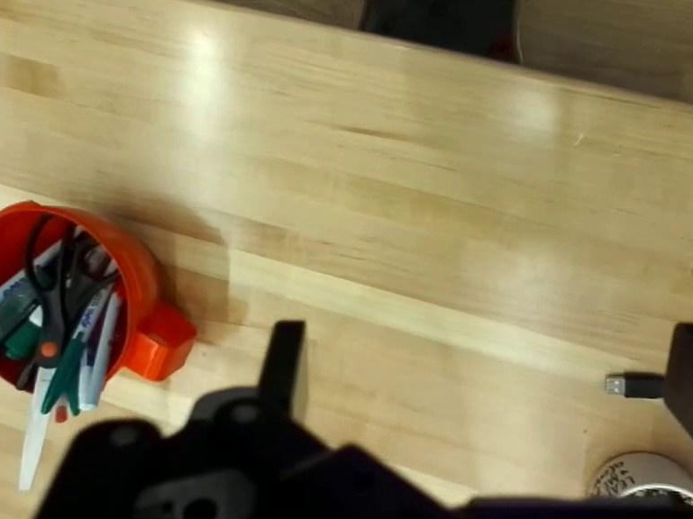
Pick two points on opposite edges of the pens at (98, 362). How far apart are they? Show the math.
True size ≈ 8.6 cm
Edge pixels: (85, 409), (119, 295)
Apparent size = √((119 - 85)² + (409 - 295)²) = 119 px
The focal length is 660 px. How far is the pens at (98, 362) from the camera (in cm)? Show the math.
Distance from the camera = focal length × true size / apparent size = 660 × 8.6 / 119 = 47.7 cm
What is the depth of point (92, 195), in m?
0.528
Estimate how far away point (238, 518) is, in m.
0.114
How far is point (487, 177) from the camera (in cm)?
46.6
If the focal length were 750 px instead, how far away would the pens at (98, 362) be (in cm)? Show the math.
Distance from the camera = focal length × true size / apparent size = 750 × 8.6 / 119 = 54.2 cm
